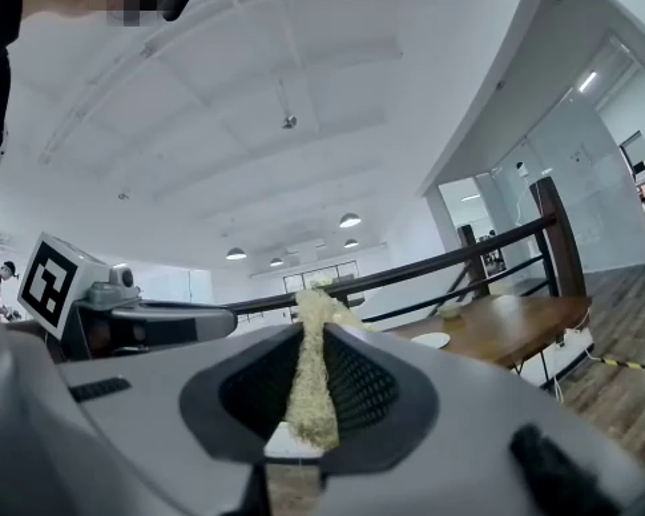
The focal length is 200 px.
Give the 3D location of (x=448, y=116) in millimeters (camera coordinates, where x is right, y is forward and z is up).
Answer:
(1417, 1647, 1494)

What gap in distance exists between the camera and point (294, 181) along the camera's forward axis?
4.452 meters

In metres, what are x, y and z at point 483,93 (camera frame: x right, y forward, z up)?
(1.449, 1.112, 1.366)

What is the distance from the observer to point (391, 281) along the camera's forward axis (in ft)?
3.578

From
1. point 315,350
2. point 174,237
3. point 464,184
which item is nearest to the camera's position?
point 315,350

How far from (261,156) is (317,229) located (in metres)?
3.348

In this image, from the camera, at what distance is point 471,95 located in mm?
1196

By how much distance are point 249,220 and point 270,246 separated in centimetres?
137.4

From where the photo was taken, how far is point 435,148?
7.173ft

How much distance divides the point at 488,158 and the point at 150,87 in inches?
225.12

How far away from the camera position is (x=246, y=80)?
1.905 meters

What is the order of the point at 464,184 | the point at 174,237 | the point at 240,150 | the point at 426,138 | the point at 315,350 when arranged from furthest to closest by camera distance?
the point at 174,237 > the point at 464,184 > the point at 240,150 > the point at 426,138 > the point at 315,350

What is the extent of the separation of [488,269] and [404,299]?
114.70 inches

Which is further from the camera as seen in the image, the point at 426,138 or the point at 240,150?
the point at 240,150

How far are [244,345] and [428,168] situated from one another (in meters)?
3.272

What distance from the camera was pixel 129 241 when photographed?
3.239m

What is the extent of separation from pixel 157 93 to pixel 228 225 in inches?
162.69

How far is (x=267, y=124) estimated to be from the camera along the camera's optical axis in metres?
2.778

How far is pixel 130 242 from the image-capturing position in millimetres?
3274

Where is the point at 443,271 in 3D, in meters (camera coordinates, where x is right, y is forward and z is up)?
(1.618, 2.492, -0.224)

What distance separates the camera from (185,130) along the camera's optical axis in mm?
2381

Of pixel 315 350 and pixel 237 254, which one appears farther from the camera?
pixel 237 254

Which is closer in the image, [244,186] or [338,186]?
[244,186]
